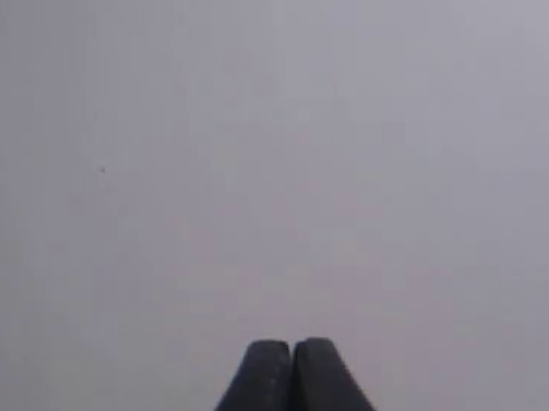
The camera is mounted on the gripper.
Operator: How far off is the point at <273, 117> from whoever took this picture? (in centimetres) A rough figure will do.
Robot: 71 cm, roughly.
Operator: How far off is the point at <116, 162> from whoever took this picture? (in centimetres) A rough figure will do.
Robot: 72 cm, roughly.
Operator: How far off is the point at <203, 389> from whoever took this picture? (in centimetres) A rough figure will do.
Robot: 70 cm, roughly.
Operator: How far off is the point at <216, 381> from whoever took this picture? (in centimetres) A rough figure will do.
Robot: 70 cm, roughly.
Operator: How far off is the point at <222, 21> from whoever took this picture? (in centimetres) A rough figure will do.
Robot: 72 cm, roughly.
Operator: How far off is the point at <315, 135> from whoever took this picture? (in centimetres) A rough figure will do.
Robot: 71 cm, roughly.
